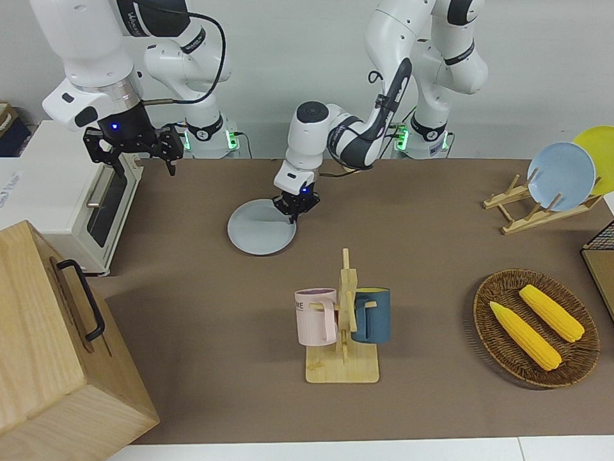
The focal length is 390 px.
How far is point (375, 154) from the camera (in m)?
0.896
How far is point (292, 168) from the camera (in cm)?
91.0
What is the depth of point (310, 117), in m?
0.823
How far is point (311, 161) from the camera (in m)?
0.895
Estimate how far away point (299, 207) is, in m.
1.043
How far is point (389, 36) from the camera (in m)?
0.816
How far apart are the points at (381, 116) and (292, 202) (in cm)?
31.7
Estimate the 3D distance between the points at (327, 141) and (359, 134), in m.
0.082
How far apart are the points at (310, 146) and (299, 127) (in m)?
0.049
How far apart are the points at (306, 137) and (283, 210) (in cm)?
25.5
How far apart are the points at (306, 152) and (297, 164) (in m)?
0.044
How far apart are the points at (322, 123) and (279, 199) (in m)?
0.258
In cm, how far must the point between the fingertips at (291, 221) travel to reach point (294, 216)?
3.1
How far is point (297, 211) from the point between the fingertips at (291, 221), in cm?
5.2
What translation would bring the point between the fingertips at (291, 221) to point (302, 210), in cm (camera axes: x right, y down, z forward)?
3.1, -2.9, -3.5
